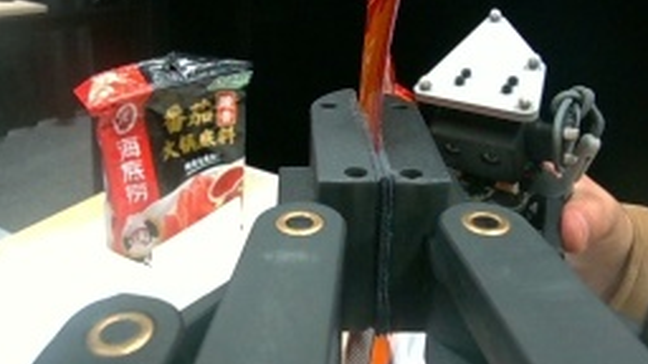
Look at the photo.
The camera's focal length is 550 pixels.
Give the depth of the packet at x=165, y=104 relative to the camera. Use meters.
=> 0.453 meters
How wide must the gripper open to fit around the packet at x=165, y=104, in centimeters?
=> 13.0 centimeters
